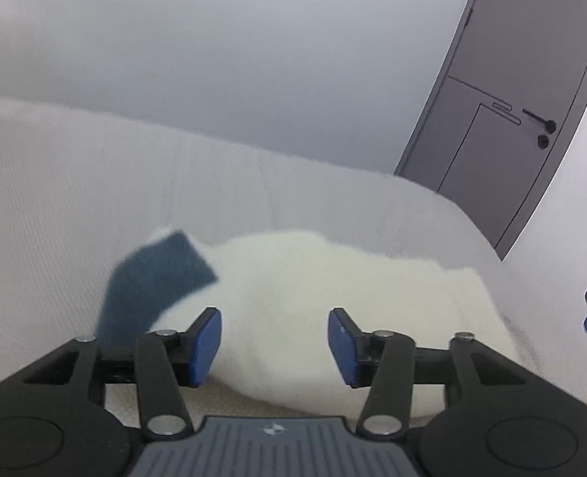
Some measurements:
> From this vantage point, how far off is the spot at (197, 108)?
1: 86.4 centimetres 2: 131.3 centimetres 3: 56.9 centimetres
2
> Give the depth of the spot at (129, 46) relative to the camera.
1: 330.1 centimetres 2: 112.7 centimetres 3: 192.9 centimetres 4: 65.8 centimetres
2
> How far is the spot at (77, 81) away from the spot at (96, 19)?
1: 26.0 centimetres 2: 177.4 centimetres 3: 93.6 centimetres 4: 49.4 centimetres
1
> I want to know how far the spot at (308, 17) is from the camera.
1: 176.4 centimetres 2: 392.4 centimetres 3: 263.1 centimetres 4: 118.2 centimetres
4
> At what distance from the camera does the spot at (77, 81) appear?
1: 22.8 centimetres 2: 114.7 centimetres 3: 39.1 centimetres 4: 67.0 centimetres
2
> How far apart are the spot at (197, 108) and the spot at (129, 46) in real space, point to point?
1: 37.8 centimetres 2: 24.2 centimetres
1
